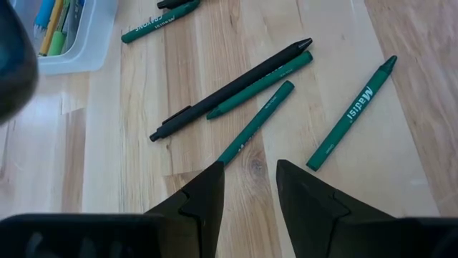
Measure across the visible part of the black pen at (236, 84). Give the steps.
Actual size ≈ 14.4 cm
Endpoints: (150, 138), (310, 39)
Apparent size = √((310 - 150)² + (138 - 39)²) = 188 px
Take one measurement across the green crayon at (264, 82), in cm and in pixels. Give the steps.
Actual size ≈ 8.7 cm
Endpoints: (207, 118), (311, 55)
Apparent size = √((311 - 207)² + (118 - 55)²) = 122 px
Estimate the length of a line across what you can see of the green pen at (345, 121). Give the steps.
Actual size ≈ 8.8 cm
Endpoints: (310, 168), (396, 56)
Apparent size = √((396 - 310)² + (168 - 56)²) = 141 px
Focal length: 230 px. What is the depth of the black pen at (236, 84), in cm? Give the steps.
Depth = focal length · actual size / apparent size = 230 · 14.4 / 188 = 17.6 cm
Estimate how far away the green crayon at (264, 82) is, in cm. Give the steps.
Depth = focal length · actual size / apparent size = 230 · 8.7 / 122 = 16.4 cm
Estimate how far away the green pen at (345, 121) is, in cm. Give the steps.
Depth = focal length · actual size / apparent size = 230 · 8.8 / 141 = 14.4 cm
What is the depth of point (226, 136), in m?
0.17
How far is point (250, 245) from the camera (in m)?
0.15
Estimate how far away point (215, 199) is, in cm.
7.8
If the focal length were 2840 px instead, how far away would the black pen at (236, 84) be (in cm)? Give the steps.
Depth = focal length · actual size / apparent size = 2840 · 14.4 / 188 = 217.5 cm
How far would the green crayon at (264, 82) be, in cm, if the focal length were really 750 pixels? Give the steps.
Depth = focal length · actual size / apparent size = 750 · 8.7 / 122 = 53.5 cm
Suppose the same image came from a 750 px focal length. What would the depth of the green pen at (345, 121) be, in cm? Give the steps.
Depth = focal length · actual size / apparent size = 750 · 8.8 / 141 = 46.8 cm
